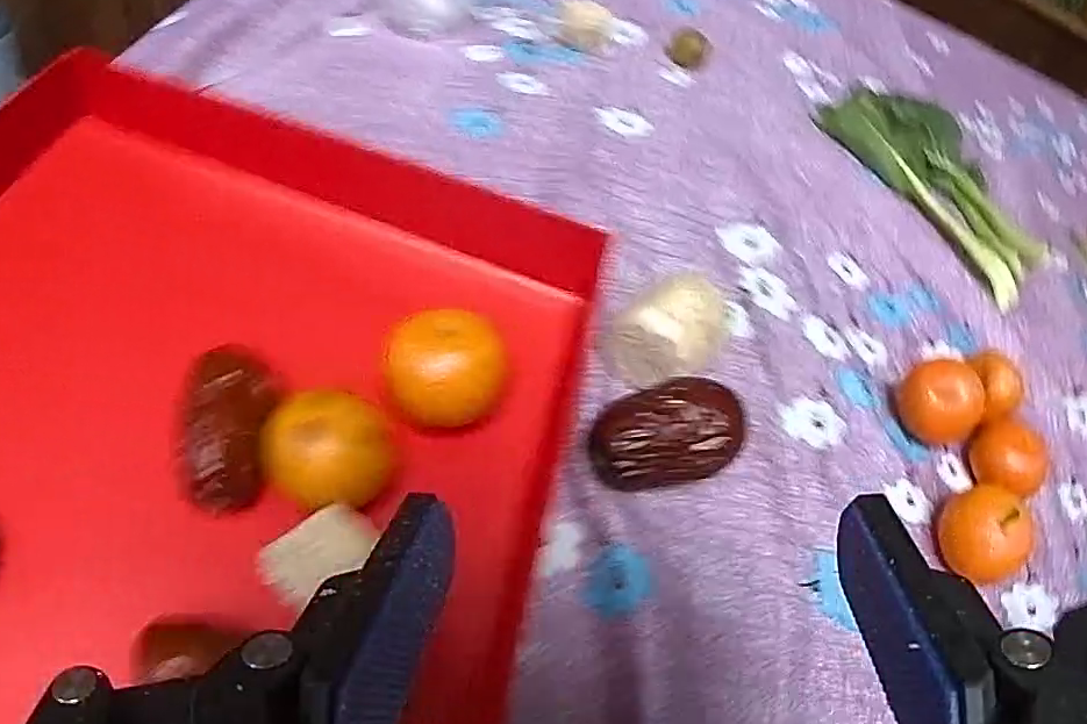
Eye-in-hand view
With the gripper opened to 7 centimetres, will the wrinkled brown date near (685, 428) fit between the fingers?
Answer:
Yes
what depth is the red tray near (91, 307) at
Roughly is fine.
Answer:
18 centimetres
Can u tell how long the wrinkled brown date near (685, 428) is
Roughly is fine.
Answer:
5 centimetres
